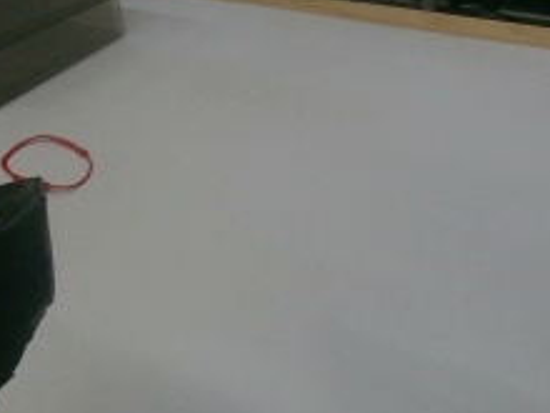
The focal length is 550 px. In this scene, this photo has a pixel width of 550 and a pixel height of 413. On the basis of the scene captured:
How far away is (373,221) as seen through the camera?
0.828 feet

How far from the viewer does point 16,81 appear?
341 mm

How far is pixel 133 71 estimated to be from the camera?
373 millimetres

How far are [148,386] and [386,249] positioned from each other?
0.11 metres

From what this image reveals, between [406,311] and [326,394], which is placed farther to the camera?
[406,311]

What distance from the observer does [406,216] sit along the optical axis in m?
0.26

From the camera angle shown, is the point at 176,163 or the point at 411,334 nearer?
the point at 411,334

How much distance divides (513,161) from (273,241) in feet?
0.45

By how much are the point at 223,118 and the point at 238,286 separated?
0.432 ft

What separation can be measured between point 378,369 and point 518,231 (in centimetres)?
10.0

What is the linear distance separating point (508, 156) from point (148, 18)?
0.31 meters

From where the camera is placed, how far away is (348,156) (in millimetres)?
291

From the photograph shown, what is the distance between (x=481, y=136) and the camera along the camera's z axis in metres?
0.30

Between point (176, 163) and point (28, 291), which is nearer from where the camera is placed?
point (28, 291)

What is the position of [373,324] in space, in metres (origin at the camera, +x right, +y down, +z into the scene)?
(0.037, 0.044, 0.209)

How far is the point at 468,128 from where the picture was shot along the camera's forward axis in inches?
12.24

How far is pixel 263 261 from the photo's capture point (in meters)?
0.23

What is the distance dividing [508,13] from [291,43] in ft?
5.14

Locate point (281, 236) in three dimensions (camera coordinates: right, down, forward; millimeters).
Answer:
(3, 13, 245)

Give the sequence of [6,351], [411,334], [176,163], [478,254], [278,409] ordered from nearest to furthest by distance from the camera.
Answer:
[6,351], [278,409], [411,334], [478,254], [176,163]

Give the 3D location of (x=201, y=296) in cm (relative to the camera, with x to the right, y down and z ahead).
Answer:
(-3.0, 3.6, 22.0)

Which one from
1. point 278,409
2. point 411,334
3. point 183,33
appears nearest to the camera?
point 278,409

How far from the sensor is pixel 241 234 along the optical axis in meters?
0.25
